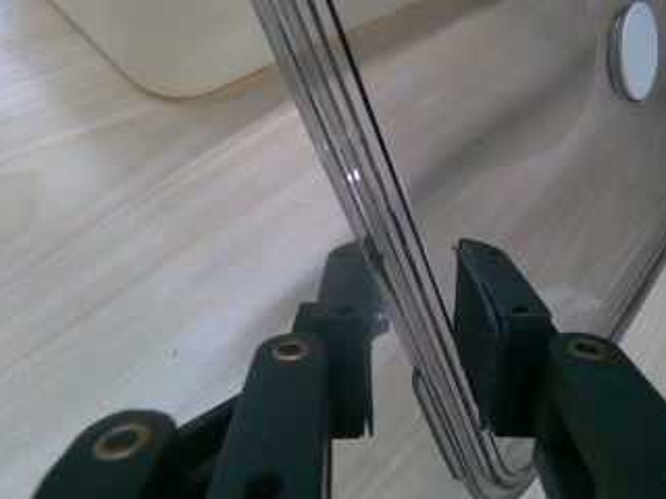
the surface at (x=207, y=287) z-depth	172 mm
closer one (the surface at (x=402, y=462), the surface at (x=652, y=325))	the surface at (x=402, y=462)
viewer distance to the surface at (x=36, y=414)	144 mm
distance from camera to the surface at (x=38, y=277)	165 mm
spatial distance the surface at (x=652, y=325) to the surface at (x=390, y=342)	124 mm
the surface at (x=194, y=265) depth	176 mm
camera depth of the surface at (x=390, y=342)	170 mm
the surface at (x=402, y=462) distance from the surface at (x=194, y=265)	104 mm
